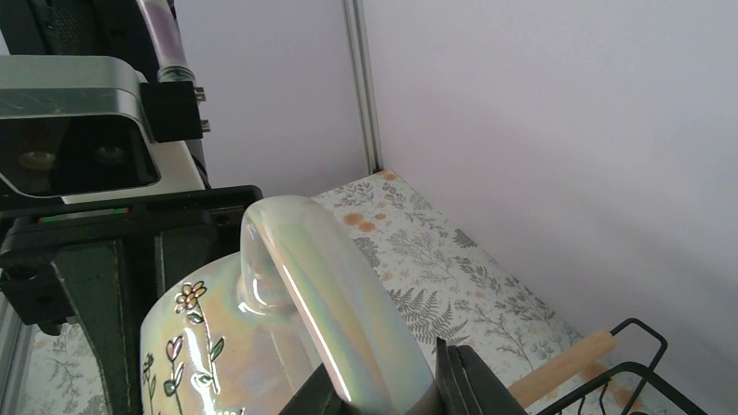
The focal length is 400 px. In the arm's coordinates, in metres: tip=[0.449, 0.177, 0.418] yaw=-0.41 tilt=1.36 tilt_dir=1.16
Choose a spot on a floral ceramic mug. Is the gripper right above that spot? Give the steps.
Floral ceramic mug: pixel (283, 307)
Spot straight below the gripper: (404, 369)
Error right in the image ≈ -0.032 m
Error up in the image ≈ 0.017 m
Image right, in the arm's axes = (cos(yaw), sin(yaw)) = (cos(-0.41), sin(-0.41)) = (0.917, -0.399)
Image up, in the arm's axes = (-sin(yaw), cos(yaw)) = (0.399, 0.917)
Move = error right * image right + error up * image up = -0.032 * (0.917, -0.399) + 0.017 * (0.399, 0.917) = (-0.023, 0.028) m
Goal = tip + move = (0.449, 0.177) + (-0.023, 0.028) = (0.426, 0.205) m
Distance to move = sqrt((-0.023)^2 + 0.028^2) = 0.036 m
Lined up (within 0.02 m)? 0.036 >= 0.02, so no
